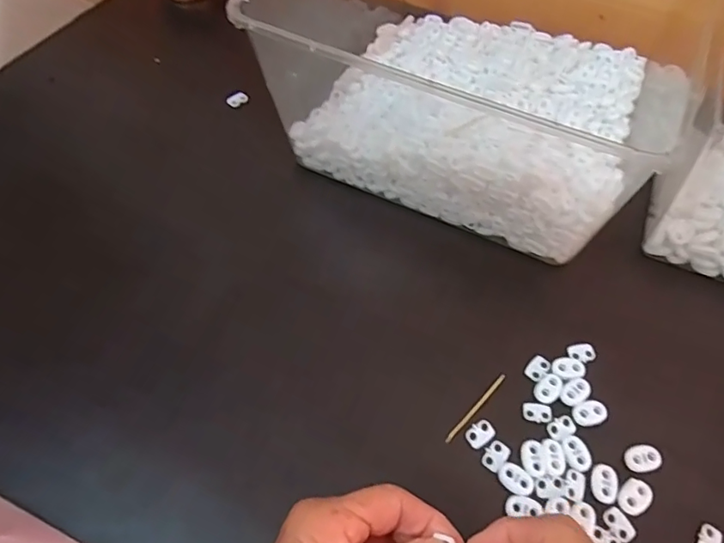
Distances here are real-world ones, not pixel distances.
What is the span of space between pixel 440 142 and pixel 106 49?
1.302 ft

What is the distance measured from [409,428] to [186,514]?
14.4 cm

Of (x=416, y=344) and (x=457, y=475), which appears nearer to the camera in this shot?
(x=457, y=475)

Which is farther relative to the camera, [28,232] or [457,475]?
[28,232]

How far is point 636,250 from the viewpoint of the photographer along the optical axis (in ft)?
1.37

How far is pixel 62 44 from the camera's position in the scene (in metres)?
0.56

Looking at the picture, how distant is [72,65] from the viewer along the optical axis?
54.2cm

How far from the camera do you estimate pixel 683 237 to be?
1.265 feet

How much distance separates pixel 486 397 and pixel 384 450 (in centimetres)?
7.7

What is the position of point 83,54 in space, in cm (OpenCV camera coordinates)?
(-28.2, -22.1, 55.5)

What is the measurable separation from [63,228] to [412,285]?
273mm

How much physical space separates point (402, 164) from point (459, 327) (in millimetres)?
130

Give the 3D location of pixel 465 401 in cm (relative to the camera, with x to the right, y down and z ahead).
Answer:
(7.0, 8.8, 34.9)

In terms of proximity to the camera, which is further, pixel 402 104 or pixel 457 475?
pixel 402 104

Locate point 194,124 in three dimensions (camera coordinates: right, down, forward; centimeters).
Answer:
(-15.9, -14.1, 51.5)

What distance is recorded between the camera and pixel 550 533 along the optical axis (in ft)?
0.73

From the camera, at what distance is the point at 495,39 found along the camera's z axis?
512mm

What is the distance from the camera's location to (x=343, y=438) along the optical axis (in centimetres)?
34.3

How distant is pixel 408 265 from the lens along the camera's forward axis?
40.9cm

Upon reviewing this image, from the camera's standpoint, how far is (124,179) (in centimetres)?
47.6

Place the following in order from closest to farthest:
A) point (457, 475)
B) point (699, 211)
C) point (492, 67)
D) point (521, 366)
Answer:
point (457, 475), point (521, 366), point (699, 211), point (492, 67)

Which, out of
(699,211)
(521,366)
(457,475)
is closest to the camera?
(457,475)

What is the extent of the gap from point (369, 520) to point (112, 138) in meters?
0.41
